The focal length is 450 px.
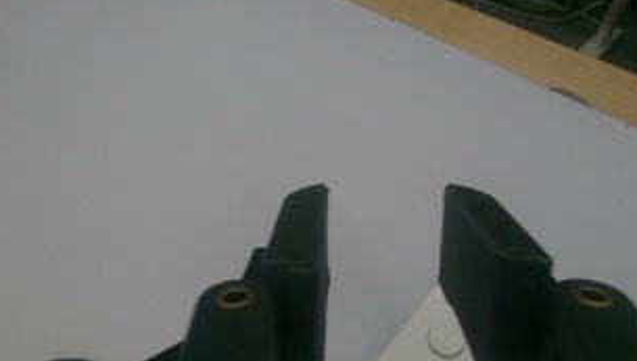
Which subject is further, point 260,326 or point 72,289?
point 72,289

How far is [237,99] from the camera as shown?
0.315 m

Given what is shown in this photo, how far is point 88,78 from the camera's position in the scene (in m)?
0.329

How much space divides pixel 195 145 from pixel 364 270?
0.133 meters

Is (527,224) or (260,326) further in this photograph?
(527,224)

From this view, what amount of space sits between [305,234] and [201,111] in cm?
24.5

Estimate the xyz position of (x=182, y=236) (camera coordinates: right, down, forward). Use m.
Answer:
(-0.072, 0.030, 0.242)

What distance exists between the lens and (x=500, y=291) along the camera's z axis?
7.3cm

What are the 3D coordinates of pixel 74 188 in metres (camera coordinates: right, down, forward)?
(-0.139, 0.005, 0.262)

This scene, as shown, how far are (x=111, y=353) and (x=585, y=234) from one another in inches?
9.78

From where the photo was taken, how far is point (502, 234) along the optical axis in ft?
0.261

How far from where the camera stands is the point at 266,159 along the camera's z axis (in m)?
0.278

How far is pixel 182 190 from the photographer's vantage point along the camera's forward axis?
262 mm

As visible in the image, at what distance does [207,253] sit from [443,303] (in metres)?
0.121

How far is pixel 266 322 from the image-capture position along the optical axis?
6.2cm

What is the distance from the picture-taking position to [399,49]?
1.167 ft

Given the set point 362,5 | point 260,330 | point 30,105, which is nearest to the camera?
point 260,330

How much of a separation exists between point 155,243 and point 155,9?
0.238 m

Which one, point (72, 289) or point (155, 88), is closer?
point (72, 289)

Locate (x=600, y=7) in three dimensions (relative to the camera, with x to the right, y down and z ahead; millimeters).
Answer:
(992, -610, 1568)

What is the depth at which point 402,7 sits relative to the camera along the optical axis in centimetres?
41.6

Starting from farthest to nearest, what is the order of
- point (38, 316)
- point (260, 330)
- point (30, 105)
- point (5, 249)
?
point (30, 105) > point (5, 249) > point (38, 316) > point (260, 330)

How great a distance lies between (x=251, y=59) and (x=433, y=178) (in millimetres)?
167
